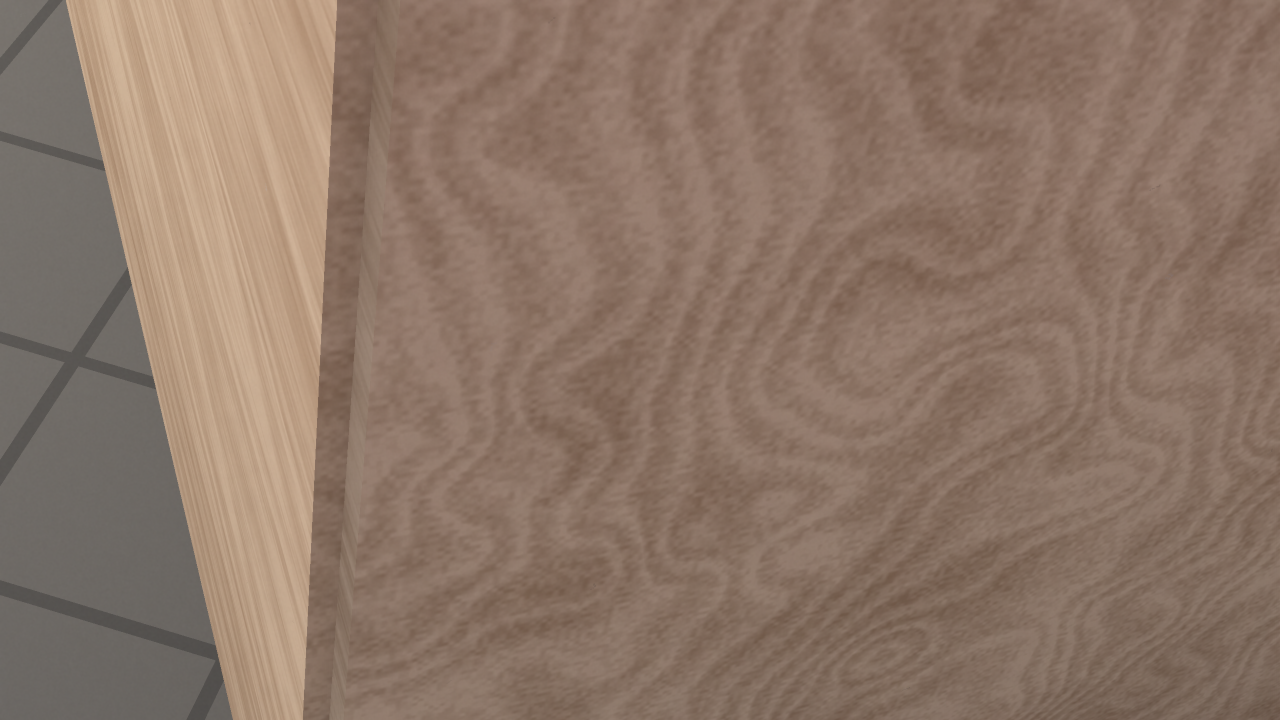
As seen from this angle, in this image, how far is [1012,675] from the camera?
0.280m

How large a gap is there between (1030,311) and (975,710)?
10.0cm

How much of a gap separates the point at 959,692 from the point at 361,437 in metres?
0.129

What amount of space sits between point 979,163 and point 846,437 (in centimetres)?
4.3

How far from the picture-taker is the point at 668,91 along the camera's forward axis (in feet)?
0.527

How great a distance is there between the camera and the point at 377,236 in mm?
163

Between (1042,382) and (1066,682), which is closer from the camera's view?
(1042,382)

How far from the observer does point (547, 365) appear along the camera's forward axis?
0.184m

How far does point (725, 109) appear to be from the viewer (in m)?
0.165

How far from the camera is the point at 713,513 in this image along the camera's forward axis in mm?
215

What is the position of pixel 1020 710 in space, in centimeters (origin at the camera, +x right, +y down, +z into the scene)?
(6.2, 5.7, 29.1)

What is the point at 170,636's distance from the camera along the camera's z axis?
321 millimetres

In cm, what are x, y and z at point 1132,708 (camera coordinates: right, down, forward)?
(8.4, 6.0, 30.7)

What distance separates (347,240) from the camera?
169 mm

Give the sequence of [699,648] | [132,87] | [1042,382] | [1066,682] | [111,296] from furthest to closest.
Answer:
[111,296]
[132,87]
[1066,682]
[699,648]
[1042,382]

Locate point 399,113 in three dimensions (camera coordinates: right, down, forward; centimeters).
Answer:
(-2.0, -2.1, 15.2)

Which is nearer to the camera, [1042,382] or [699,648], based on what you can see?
[1042,382]

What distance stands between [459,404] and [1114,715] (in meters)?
0.168

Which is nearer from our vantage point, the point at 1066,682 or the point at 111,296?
the point at 1066,682

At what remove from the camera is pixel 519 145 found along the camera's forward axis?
15.9 centimetres

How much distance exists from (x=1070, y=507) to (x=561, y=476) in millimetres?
82

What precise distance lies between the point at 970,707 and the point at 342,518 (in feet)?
0.408

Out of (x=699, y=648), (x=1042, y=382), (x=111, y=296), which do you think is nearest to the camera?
(x=1042, y=382)
